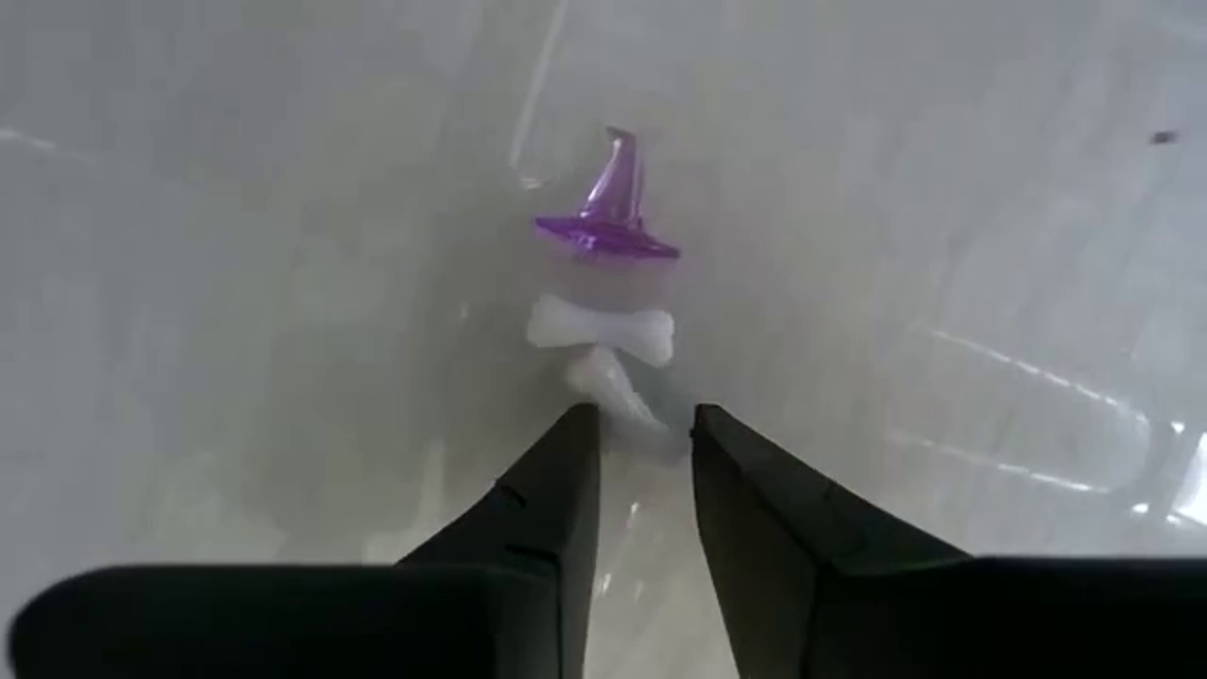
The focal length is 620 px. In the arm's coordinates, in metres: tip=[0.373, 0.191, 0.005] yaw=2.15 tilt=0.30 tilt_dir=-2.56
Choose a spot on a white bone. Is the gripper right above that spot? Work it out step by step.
White bone: pixel (617, 385)
Going straight down, the gripper lands at: (658, 440)
Gap right in the image ≈ -0.007 m
Gap up in the image ≈ 0.011 m
Image right, in the arm's axes = (cos(yaw), sin(yaw)) = (cos(2.15), sin(2.15)) = (-0.547, 0.837)
Image up, in the arm's axes = (-sin(yaw), cos(yaw)) = (-0.837, -0.547)
Move = gap right × image right + gap up × image up = -0.007 × (-0.547, 0.837) + 0.011 × (-0.837, -0.547) = (-0.005, -0.012) m
New position = tip + move = (0.373, 0.191) + (-0.005, -0.012) = (0.368, 0.179) m
Distance to move = √((-0.005)² + (-0.012)²) = 0.013 m
Lined up (within 0.02 m)? 0.013 < 0.02, so yes
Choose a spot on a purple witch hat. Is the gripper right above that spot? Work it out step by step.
Purple witch hat: pixel (611, 204)
Going straight down, the gripper lands at: (658, 440)
Gap right in the image ≈ -0.009 m
Gap up in the image ≈ 0.043 m
Image right, in the arm's axes = (cos(yaw), sin(yaw)) = (cos(2.15), sin(2.15)) = (-0.547, 0.837)
Image up, in the arm's axes = (-sin(yaw), cos(yaw)) = (-0.837, -0.547)
Move = gap right × image right + gap up × image up = -0.009 × (-0.547, 0.837) + 0.043 × (-0.837, -0.547) = (-0.031, -0.031) m
New position = tip + move = (0.373, 0.191) + (-0.031, -0.031) = (0.342, 0.160) m
Distance to move = √((-0.031)² + (-0.031)²) = 0.044 m
Lined up (within 0.02 m)? 0.044 ≥ 0.02, so no
